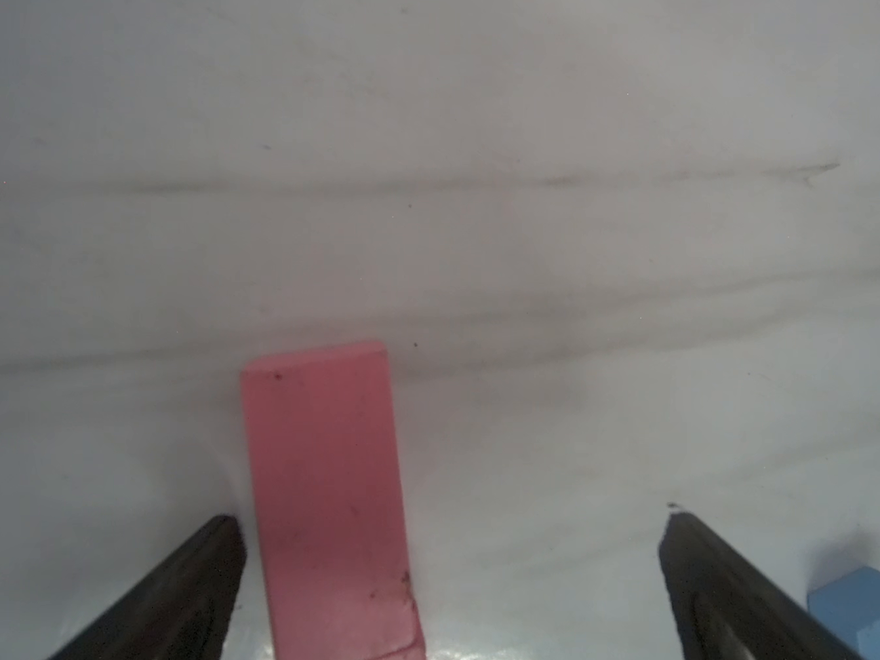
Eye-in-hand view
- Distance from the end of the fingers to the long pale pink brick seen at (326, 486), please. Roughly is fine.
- I'd put it at 3 centimeters.
